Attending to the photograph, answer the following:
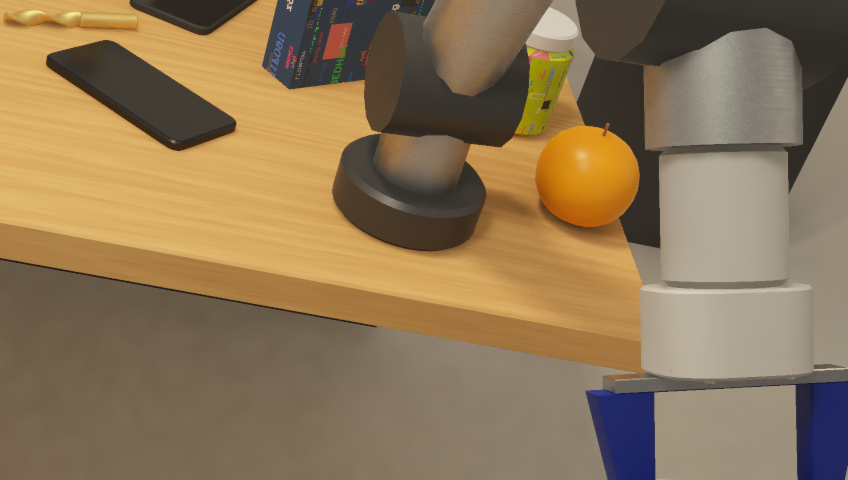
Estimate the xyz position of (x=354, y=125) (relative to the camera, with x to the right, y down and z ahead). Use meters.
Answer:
(-0.055, -0.091, 1.041)

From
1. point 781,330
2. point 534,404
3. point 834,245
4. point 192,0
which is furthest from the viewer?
point 834,245

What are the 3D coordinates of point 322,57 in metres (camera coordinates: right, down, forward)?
(-0.082, -0.148, 1.063)

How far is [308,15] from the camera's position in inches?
40.36

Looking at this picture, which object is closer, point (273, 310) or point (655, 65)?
point (655, 65)

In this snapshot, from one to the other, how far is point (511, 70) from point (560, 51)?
205 mm

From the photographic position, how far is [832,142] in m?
3.086

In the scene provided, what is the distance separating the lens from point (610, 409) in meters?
0.521

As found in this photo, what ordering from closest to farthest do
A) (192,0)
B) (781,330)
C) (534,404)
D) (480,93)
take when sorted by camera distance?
(781,330) → (480,93) → (192,0) → (534,404)

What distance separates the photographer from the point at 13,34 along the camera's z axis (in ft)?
3.306

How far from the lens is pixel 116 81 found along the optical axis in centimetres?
97.5

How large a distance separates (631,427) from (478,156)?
0.553 metres

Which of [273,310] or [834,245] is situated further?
[834,245]

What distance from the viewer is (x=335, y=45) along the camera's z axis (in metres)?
1.065

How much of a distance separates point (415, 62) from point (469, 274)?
0.156 m

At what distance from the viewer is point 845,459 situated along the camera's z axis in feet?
1.783

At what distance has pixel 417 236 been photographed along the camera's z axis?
0.902 meters

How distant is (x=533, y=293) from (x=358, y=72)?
29.3 centimetres

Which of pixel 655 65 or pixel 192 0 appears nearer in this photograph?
pixel 655 65

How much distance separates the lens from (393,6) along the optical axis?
1083 mm

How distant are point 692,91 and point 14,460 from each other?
1237mm

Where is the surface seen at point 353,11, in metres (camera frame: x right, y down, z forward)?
(-0.057, -0.184, 1.056)

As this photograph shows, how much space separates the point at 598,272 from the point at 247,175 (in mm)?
264
